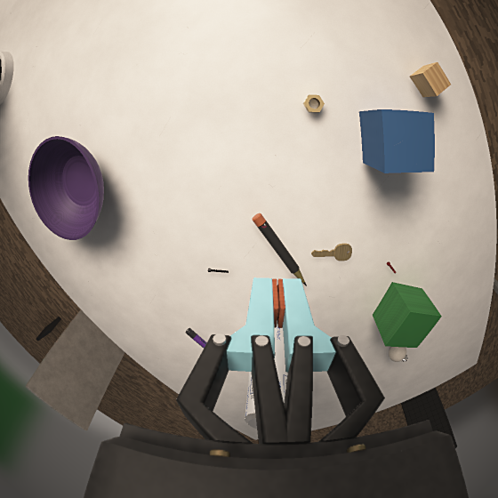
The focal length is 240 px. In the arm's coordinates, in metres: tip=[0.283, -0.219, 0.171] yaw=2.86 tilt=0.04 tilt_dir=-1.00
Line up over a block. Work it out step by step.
Block: pixel (397, 140)
Going straight down, the gripper lands at: (273, 204)
Gap right in the picture: about 0.095 m
Gap up in the picture: about 0.078 m
Picture right, in the arm's axes = (cos(yaw), sin(yaw)) = (cos(2.86), sin(2.86)) = (-0.961, 0.278)
Picture up, in the arm's axes = (-sin(yaw), cos(yaw)) = (-0.278, -0.961)
Move = gap right * picture right + gap up * picture up = 0.095 * (-0.961, 0.278) + 0.078 * (-0.278, -0.961) = (-0.113, -0.049) m
Target = tip + move = (0.283, -0.219) + (-0.113, -0.049) = (0.170, -0.268) m
Length of the move = sqrt((-0.113)^2 + (-0.049)^2) = 0.123 m
Lined up before moving (within 0.02 m)? 0.123 >= 0.02, so no
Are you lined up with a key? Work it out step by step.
Key: pixel (336, 253)
Going straight down, the gripper lands at: (273, 204)
Gap right in the picture: about 0.073 m
Gap up in the picture: about -0.050 m
Picture right, in the arm's axes = (cos(yaw), sin(yaw)) = (cos(2.86), sin(2.86)) = (-0.961, 0.278)
Picture up, in the arm's axes = (-sin(yaw), cos(yaw)) = (-0.278, -0.961)
Move = gap right * picture right + gap up * picture up = 0.073 * (-0.961, 0.278) + (-0.050) * (-0.278, -0.961) = (-0.056, 0.068) m
Target = tip + move = (0.283, -0.219) + (-0.056, 0.068) = (0.227, -0.151) m
Length of the move = sqrt((-0.056)^2 + 0.068^2) = 0.088 m
Lined up (within 0.02 m)? 0.088 >= 0.02, so no
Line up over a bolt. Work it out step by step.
Bolt: pixel (217, 270)
Going straight down, the gripper lands at: (273, 204)
Gap right in the picture: about -0.061 m
Gap up in the picture: about -0.080 m
Picture right, in the arm's axes = (cos(yaw), sin(yaw)) = (cos(2.86), sin(2.86)) = (-0.961, 0.278)
Picture up, in the arm's axes = (-sin(yaw), cos(yaw)) = (-0.278, -0.961)
Move = gap right * picture right + gap up * picture up = -0.061 * (-0.961, 0.278) + (-0.080) * (-0.278, -0.961) = (0.081, 0.060) m
Target = tip + move = (0.283, -0.219) + (0.081, 0.060) = (0.364, -0.159) m
Length of the move = sqrt(0.081^2 + 0.060^2) = 0.101 m
Lined up before moving (within 0.02 m)? 0.101 >= 0.02, so no
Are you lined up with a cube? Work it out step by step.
Cube: pixel (405, 316)
Going straight down, the gripper lands at: (273, 204)
Gap right in the picture: about 0.158 m
Gap up in the picture: about -0.099 m
Picture right, in the arm's axes = (cos(yaw), sin(yaw)) = (cos(2.86), sin(2.86)) = (-0.961, 0.278)
Picture up, in the arm's axes = (-sin(yaw), cos(yaw)) = (-0.278, -0.961)
Move = gap right * picture right + gap up * picture up = 0.158 * (-0.961, 0.278) + (-0.099) * (-0.278, -0.961) = (-0.124, 0.139) m
Target = tip + move = (0.283, -0.219) + (-0.124, 0.139) = (0.159, -0.080) m
Length of the move = sqrt((-0.124)^2 + 0.139^2) = 0.186 m
Lined up (within 0.02 m)? 0.186 >= 0.02, so no
